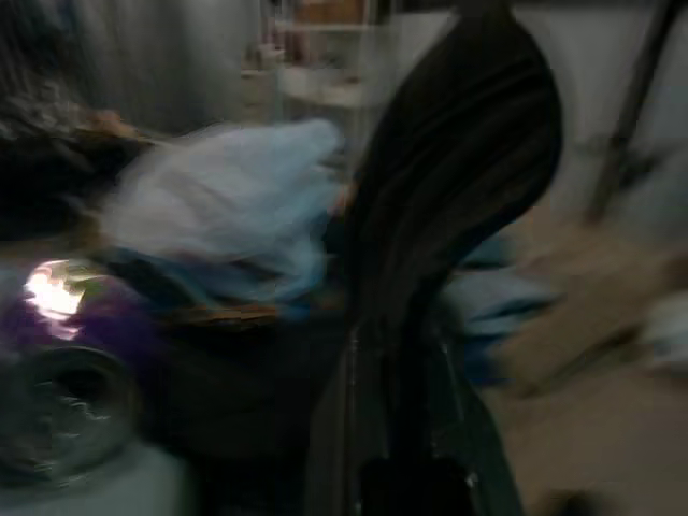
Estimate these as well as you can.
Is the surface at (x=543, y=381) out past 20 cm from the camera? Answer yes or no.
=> Yes
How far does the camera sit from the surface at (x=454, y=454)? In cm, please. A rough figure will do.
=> The depth is 7 cm.
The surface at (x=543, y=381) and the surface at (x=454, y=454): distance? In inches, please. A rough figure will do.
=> Straight line: 10 in.
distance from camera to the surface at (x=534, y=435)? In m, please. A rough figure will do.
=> That's 0.25 m.
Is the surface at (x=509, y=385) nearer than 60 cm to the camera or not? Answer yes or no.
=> Yes
